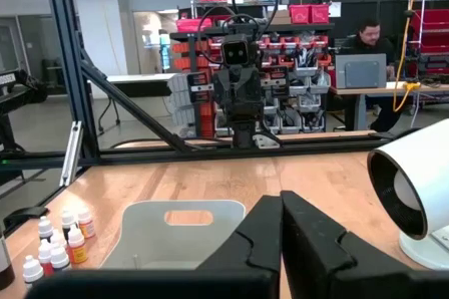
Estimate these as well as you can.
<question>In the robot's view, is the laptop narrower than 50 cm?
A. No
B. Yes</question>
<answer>B. Yes</answer>
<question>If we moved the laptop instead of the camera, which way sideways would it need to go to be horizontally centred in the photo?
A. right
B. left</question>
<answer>B. left</answer>
